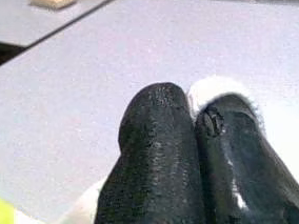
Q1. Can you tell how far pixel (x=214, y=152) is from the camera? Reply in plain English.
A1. Somewhere near 71 millimeters.

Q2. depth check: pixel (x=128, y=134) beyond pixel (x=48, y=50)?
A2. Nope

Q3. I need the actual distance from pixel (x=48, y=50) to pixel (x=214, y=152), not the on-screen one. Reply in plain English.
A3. Just about 535 millimeters.

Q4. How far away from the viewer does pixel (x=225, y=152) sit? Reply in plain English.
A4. Approximately 70 millimeters.

